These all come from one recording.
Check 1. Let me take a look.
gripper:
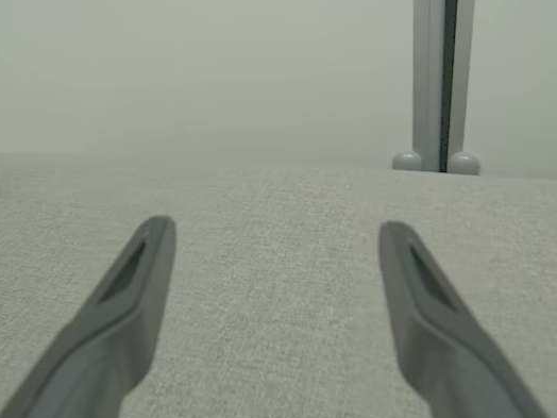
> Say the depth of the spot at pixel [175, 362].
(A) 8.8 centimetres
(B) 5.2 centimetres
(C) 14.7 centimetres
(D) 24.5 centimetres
D
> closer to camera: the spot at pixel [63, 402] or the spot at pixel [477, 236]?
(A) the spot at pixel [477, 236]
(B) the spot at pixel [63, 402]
B
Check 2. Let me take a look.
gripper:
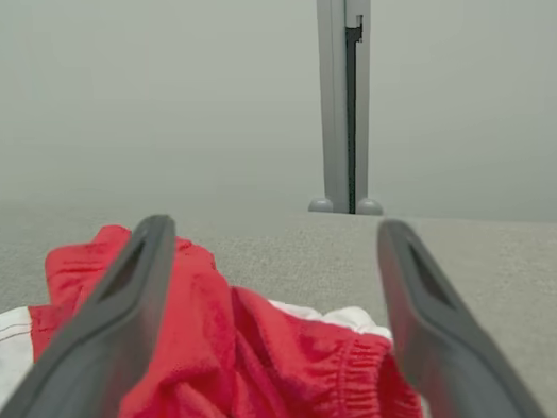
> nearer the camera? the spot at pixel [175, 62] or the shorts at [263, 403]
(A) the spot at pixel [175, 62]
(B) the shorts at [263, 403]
B
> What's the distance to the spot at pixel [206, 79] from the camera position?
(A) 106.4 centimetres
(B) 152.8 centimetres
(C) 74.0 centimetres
C
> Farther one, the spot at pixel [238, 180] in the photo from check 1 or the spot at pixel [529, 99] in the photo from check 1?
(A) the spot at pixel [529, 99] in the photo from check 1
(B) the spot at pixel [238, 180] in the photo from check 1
A
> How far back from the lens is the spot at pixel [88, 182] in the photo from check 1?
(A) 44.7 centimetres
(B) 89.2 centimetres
A
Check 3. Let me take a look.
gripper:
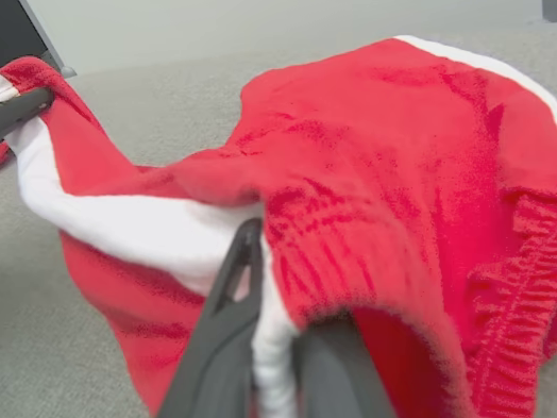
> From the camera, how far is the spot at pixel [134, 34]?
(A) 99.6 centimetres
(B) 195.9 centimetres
A
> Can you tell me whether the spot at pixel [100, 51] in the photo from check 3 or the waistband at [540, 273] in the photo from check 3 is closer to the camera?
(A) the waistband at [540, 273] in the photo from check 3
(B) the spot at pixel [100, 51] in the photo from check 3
A
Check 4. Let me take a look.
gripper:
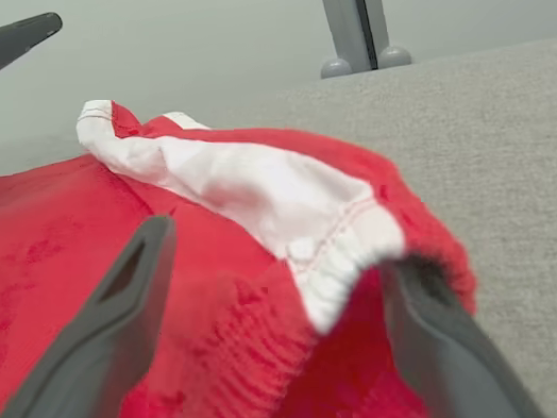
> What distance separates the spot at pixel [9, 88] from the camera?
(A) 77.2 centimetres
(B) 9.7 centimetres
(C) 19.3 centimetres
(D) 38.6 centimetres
A
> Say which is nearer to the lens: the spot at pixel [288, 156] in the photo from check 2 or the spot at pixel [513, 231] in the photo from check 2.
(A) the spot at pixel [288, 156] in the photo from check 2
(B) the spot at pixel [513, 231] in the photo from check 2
B
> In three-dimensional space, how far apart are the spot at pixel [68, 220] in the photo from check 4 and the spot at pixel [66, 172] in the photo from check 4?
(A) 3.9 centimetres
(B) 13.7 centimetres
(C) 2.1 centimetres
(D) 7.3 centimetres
D
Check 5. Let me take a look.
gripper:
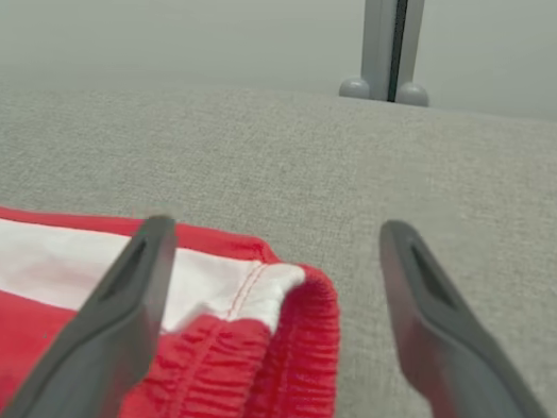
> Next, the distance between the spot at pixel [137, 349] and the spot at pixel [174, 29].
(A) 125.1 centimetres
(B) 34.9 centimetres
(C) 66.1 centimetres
C
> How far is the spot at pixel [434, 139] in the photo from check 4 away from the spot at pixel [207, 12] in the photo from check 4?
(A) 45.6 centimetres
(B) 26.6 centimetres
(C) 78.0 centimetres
A
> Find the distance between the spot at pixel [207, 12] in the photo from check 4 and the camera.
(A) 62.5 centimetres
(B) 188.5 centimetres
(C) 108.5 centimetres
A
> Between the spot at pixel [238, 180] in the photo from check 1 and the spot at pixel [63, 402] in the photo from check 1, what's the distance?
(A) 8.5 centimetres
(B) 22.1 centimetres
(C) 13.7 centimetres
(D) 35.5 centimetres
D
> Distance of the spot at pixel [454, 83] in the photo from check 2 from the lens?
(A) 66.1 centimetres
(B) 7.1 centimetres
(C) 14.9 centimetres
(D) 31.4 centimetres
A
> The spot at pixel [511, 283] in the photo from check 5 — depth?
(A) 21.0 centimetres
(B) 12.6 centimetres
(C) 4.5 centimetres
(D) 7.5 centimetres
A
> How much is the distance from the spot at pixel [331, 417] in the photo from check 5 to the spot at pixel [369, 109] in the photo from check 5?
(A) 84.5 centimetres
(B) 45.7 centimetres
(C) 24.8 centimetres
C
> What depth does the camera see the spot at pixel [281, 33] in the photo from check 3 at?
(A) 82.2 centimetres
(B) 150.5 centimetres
A
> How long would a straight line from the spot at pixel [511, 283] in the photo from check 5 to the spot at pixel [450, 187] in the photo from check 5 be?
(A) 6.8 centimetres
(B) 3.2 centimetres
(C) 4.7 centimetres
A
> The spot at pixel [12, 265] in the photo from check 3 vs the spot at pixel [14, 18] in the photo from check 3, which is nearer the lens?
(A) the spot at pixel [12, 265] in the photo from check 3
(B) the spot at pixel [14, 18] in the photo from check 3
A
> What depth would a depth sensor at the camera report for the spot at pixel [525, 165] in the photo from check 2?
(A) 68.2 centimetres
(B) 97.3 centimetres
A
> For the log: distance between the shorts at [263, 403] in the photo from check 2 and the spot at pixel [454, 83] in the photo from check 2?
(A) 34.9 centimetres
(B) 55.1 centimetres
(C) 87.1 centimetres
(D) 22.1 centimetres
B
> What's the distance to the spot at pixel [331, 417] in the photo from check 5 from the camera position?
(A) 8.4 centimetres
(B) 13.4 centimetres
B
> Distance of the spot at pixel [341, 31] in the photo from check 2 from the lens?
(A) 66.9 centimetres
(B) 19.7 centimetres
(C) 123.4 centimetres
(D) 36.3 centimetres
A
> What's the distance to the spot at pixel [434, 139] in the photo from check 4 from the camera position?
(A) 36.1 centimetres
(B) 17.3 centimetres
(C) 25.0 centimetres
C
